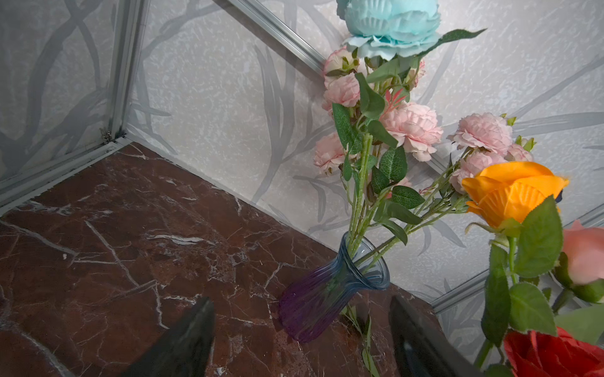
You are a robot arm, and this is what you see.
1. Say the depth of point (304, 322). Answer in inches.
approximately 15.8 in
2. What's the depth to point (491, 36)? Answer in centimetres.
approximately 42.4 cm
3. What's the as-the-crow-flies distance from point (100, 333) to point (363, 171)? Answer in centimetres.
approximately 39.8 cm
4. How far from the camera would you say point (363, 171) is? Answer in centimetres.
approximately 26.0 cm
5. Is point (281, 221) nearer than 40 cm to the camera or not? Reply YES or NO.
NO
